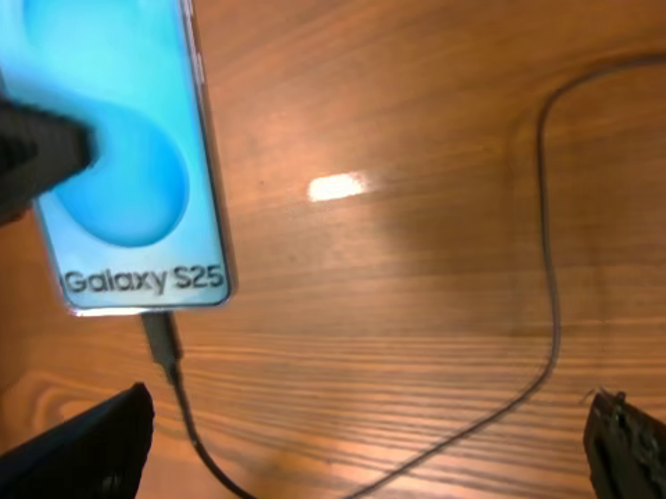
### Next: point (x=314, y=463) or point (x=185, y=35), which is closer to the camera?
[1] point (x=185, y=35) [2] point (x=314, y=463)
[1]

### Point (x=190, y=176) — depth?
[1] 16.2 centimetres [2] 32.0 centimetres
[1]

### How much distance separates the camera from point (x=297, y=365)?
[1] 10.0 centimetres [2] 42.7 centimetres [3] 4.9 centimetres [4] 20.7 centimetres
[2]

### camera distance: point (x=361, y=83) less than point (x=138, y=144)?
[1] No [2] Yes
[1]

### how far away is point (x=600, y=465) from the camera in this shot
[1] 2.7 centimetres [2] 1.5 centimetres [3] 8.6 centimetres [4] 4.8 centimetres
[3]

